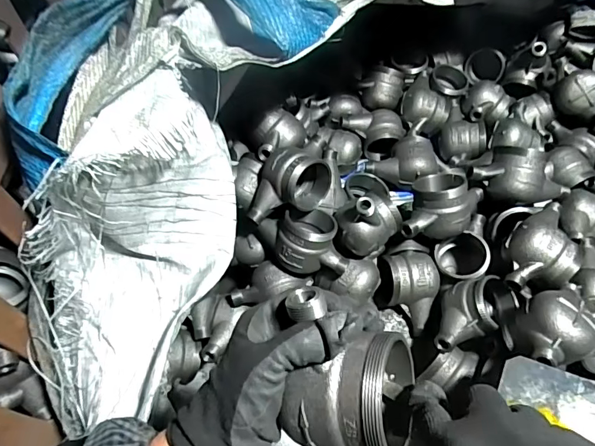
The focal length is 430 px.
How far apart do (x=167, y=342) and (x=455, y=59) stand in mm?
833

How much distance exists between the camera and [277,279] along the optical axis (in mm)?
632

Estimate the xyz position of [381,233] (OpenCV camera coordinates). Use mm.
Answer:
(121, 15, 613)

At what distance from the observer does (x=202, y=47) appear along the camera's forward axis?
475mm

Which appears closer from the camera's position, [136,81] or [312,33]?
[136,81]

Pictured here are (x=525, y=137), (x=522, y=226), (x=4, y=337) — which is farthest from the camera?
(x=525, y=137)

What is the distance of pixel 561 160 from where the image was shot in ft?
2.43

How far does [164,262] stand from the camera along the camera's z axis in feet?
1.67

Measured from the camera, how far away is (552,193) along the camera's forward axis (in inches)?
26.08

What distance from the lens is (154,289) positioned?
500 mm

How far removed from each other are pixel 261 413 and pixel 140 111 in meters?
0.29

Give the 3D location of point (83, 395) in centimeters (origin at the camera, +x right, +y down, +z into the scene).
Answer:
(-22.8, 18.4, 45.4)

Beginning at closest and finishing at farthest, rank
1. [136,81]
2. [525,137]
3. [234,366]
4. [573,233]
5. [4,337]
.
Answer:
[234,366]
[136,81]
[4,337]
[573,233]
[525,137]

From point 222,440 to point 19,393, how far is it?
1.190 ft

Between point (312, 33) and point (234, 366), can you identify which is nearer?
point (234, 366)

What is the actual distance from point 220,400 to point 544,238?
0.50 metres

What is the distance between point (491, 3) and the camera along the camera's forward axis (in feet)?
2.76

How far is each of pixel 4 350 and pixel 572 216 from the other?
31.40 inches

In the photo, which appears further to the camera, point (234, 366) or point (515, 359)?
point (515, 359)

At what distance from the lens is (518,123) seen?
77.6 centimetres

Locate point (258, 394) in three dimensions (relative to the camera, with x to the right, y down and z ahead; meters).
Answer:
(-0.023, 0.101, 0.249)

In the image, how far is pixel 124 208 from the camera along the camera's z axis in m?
0.44

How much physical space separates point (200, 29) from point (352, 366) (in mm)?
399
